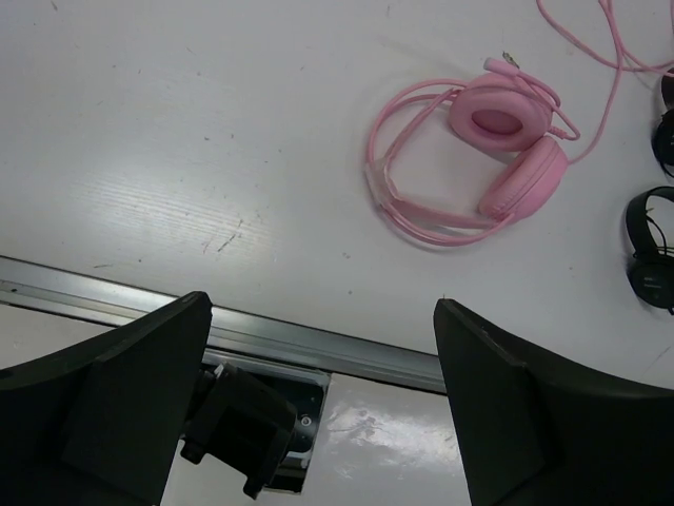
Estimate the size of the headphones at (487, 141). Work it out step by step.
Real span ≈ 20.9 cm
Endpoints: (374, 199), (559, 106)
Span in the image = √((559 − 374)² + (199 − 106)²) = 207 px
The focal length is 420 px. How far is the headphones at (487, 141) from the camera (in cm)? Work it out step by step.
Depth = focal length × real span / span in the image = 420 × 20.9 / 207 = 42.4 cm
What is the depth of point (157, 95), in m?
0.41
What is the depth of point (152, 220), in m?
0.40
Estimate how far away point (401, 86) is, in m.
0.48
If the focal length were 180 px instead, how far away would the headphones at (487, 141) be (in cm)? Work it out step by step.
Depth = focal length × real span / span in the image = 180 × 20.9 / 207 = 18.2 cm
